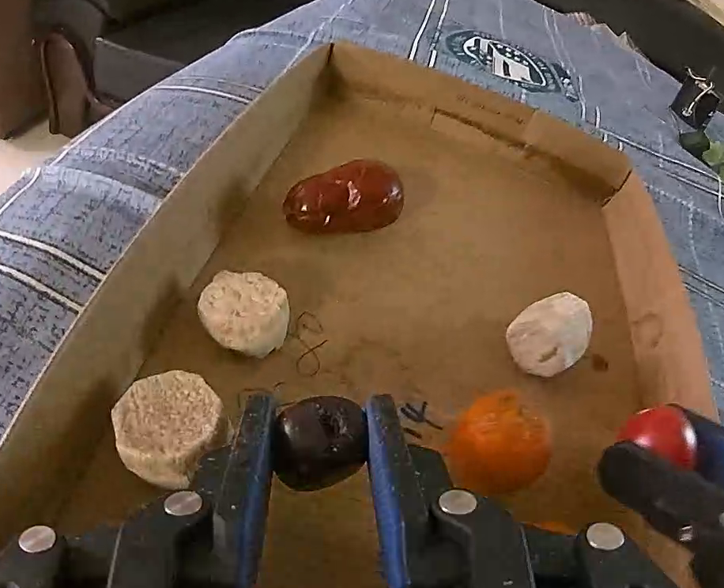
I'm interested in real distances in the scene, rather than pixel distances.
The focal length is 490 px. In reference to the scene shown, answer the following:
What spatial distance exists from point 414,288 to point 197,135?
12.3 cm

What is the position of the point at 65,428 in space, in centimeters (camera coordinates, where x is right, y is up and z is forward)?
(-7.4, -3.5, 10.3)

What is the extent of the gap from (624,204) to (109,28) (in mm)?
1218

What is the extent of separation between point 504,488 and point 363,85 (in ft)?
0.740

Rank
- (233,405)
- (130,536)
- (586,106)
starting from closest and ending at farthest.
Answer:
(130,536)
(233,405)
(586,106)

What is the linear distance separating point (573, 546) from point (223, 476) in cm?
6.5

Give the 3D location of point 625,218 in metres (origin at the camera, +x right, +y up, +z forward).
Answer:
(0.155, 0.043, 0.253)

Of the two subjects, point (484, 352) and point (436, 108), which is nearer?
point (484, 352)

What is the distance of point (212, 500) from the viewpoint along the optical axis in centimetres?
7.8

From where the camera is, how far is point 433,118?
27.1 centimetres

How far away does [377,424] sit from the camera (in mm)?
105

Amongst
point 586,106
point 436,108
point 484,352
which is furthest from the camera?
point 586,106

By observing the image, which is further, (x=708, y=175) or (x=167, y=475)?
(x=708, y=175)

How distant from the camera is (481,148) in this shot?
0.275 m

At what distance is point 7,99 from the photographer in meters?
1.068

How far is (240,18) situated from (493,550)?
1345 millimetres

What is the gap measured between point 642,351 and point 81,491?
0.229m

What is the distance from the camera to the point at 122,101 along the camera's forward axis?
1068 mm

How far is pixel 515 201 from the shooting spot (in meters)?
0.250

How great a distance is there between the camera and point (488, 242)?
0.221 metres

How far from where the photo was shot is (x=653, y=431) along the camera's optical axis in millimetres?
126

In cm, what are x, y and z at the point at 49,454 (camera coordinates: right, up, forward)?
(-7.6, -4.0, 9.7)

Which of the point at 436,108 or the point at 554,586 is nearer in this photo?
the point at 554,586
